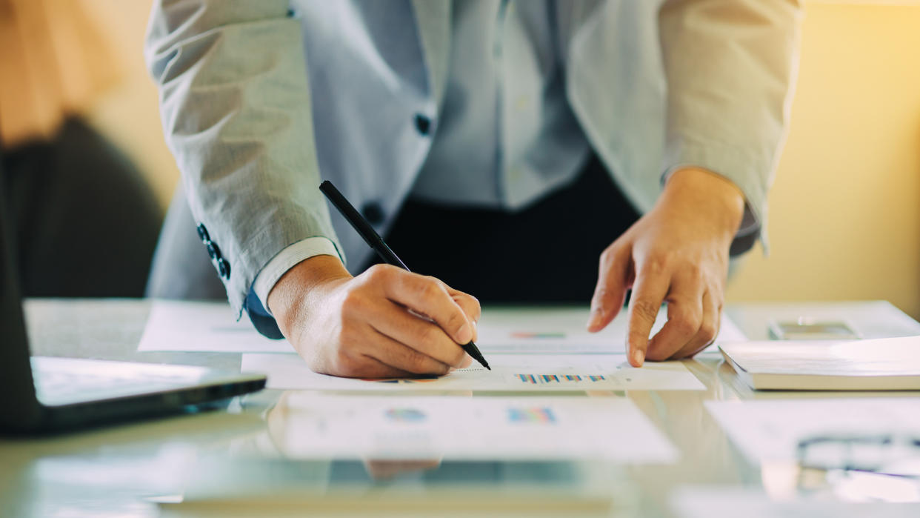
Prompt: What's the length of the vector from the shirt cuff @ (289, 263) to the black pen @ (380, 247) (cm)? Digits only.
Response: 6.4

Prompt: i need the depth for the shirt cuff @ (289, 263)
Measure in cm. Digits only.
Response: 67.5

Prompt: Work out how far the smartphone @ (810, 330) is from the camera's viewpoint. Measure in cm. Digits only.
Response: 77.0

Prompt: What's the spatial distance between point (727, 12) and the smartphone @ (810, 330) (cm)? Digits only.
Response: 27.6

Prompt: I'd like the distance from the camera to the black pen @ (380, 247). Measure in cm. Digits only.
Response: 65.2

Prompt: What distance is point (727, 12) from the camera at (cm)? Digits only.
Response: 88.0

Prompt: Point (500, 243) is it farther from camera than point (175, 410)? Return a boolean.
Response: true

